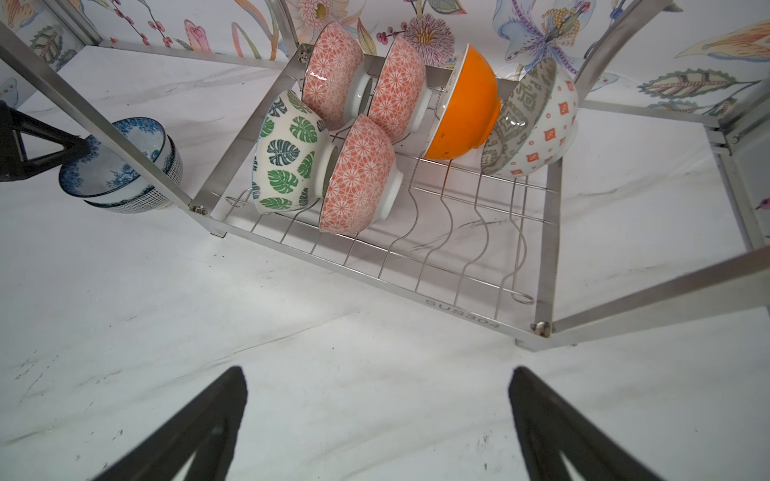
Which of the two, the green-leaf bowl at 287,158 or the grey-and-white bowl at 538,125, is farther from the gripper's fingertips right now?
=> the grey-and-white bowl
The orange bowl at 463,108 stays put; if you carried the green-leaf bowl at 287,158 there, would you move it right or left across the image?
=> right
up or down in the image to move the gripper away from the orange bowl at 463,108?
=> down
